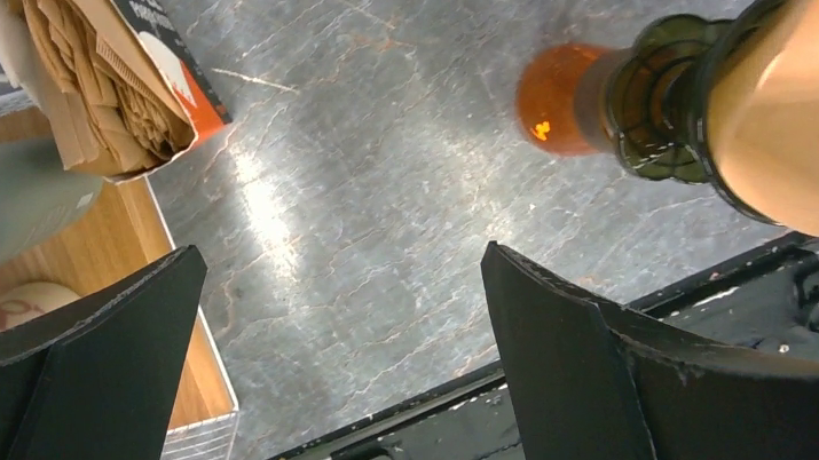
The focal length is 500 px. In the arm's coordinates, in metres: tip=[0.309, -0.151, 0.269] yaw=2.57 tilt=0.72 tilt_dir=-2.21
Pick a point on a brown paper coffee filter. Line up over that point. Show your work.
Brown paper coffee filter: at (766, 105)
Where the gripper would land: (326, 167)
Gap right in the image ≈ 0.156 m
Gap up in the image ≈ 0.046 m
Image right, in the arm's axes = (cos(yaw), sin(yaw)) = (cos(2.57), sin(2.57)) = (-0.841, 0.541)
Image up, in the arm's axes = (-sin(yaw), cos(yaw)) = (-0.541, -0.841)
Move = gap right * image right + gap up * image up = 0.156 * (-0.841, 0.541) + 0.046 * (-0.541, -0.841) = (-0.156, 0.046) m
New position = tip + move = (0.309, -0.151) + (-0.156, 0.046) = (0.153, -0.105) m
Distance to move = sqrt((-0.156)^2 + 0.046^2) = 0.163 m
Already lined up (within 0.02 m)? 0.163 >= 0.02, so no
